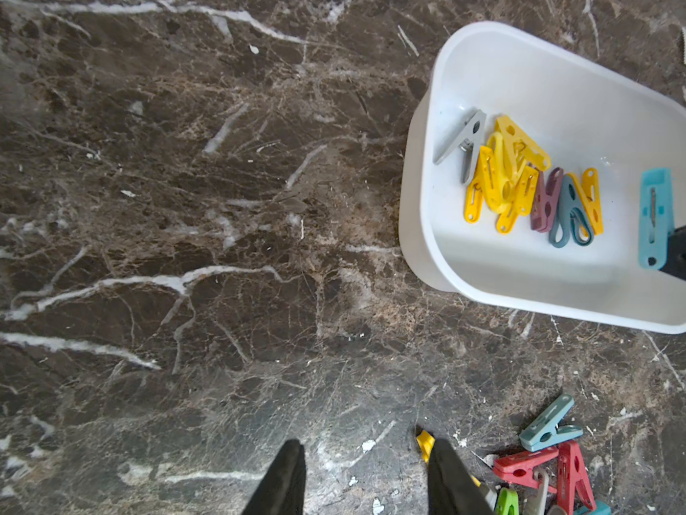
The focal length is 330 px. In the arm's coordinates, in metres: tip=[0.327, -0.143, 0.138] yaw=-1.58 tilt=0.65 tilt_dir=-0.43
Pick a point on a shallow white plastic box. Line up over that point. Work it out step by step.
Shallow white plastic box: at (602, 123)
Going straight down, the gripper lands at: (307, 379)
Gap right in the image ≈ 0.231 m
Gap up in the image ≈ 0.182 m
Image right, in the arm's axes = (cos(yaw), sin(yaw)) = (cos(-1.58), sin(-1.58)) = (-0.009, -1.000)
Image up, in the arm's axes = (-sin(yaw), cos(yaw)) = (1.000, -0.009)
Move = gap right · image right + gap up · image up = 0.231 · (-0.009, -1.000) + 0.182 · (1.000, -0.009) = (0.180, -0.233) m
Goal = tip + move = (0.327, -0.143) + (0.180, -0.233) = (0.507, -0.376) m
Distance to move = √(0.180² + (-0.233)²) = 0.294 m
Lined up already (within 0.02 m)? 0.294 ≥ 0.02, so no
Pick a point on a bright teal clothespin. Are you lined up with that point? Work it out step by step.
Bright teal clothespin: at (658, 225)
Going straight down, the gripper lands at: (307, 379)
Gap right in the image ≈ 0.195 m
Gap up in the image ≈ 0.087 m
Image right, in the arm's axes = (cos(yaw), sin(yaw)) = (cos(-1.58), sin(-1.58)) = (-0.009, -1.000)
Image up, in the arm's axes = (-sin(yaw), cos(yaw)) = (1.000, -0.009)
Move = gap right · image right + gap up · image up = 0.195 · (-0.009, -1.000) + 0.087 · (1.000, -0.009) = (0.085, -0.196) m
Goal = tip + move = (0.327, -0.143) + (0.085, -0.196) = (0.412, -0.339) m
Distance to move = √(0.085² + (-0.196)²) = 0.214 m
Lined up (within 0.02 m)? 0.214 ≥ 0.02, so no
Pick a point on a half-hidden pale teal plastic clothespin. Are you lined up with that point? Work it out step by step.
Half-hidden pale teal plastic clothespin: at (543, 433)
Going straight down, the gripper lands at: (307, 379)
Gap right in the image ≈ 0.180 m
Gap up in the image ≈ -0.047 m
Image right, in the arm's axes = (cos(yaw), sin(yaw)) = (cos(-1.58), sin(-1.58)) = (-0.009, -1.000)
Image up, in the arm's axes = (-sin(yaw), cos(yaw)) = (1.000, -0.009)
Move = gap right · image right + gap up · image up = 0.180 · (-0.009, -1.000) + (-0.047) · (1.000, -0.009) = (-0.049, -0.180) m
Goal = tip + move = (0.327, -0.143) + (-0.049, -0.180) = (0.278, -0.323) m
Distance to move = √((-0.049)² + (-0.180)²) = 0.187 m
Lined up (within 0.02 m)? 0.187 ≥ 0.02, so no
